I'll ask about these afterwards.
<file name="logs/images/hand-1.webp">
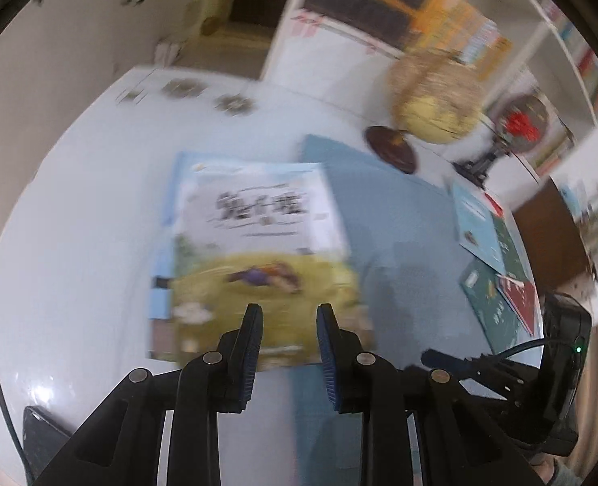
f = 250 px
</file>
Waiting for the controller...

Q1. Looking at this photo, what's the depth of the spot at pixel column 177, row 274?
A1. 18.8 centimetres from the camera.

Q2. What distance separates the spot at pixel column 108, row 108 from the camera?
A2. Roughly 28.2 centimetres from the viewpoint.

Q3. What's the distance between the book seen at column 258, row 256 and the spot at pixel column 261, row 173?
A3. Approximately 10.5 centimetres.

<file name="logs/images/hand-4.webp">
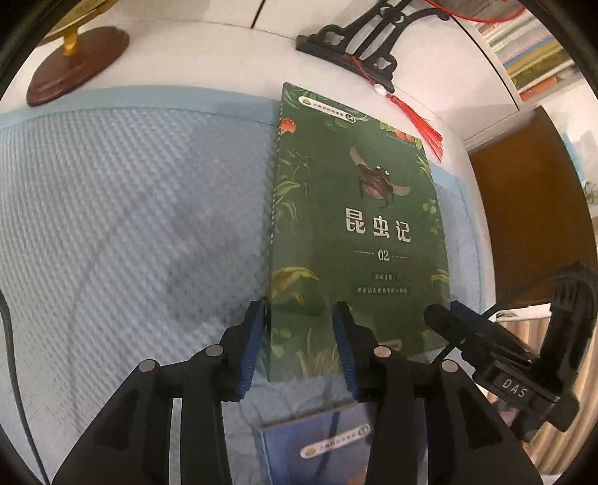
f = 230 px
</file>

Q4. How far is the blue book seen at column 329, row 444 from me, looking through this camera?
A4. 11.1 centimetres or so.

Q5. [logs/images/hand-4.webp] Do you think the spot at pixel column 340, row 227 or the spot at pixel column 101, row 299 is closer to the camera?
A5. The spot at pixel column 101, row 299 is the nearer one.

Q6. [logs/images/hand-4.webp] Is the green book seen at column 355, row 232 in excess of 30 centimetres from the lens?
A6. no

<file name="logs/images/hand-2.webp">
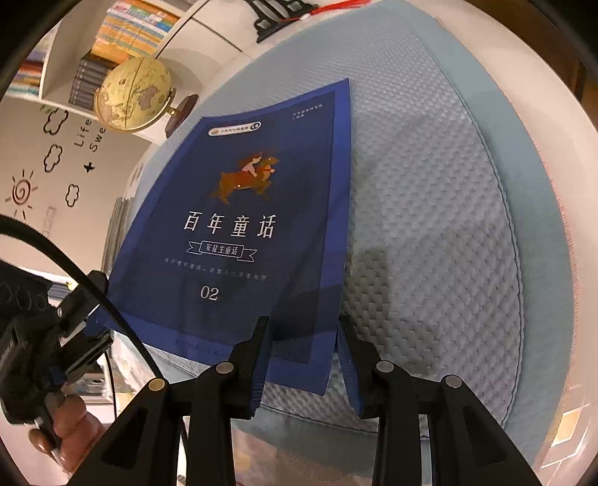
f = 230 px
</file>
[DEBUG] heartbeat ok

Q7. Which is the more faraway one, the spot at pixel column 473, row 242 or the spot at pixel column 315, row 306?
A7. The spot at pixel column 315, row 306, I'd say.

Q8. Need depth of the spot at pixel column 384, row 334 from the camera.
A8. Looks like 10.7 centimetres.

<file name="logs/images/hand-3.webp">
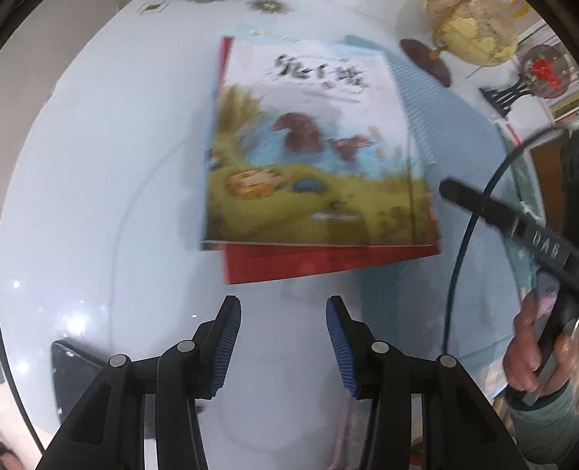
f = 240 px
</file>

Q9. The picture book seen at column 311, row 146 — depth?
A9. Depth: 14.8 centimetres.

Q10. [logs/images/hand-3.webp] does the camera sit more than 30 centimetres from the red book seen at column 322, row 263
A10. no

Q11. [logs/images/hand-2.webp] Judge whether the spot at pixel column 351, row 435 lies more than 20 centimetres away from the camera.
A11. no

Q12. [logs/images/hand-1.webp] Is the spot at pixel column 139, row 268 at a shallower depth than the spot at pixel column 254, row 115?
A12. yes

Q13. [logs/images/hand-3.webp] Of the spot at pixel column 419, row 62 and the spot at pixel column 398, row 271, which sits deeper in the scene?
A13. That's the spot at pixel column 419, row 62.

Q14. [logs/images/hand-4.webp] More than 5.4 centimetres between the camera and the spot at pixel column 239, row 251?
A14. yes

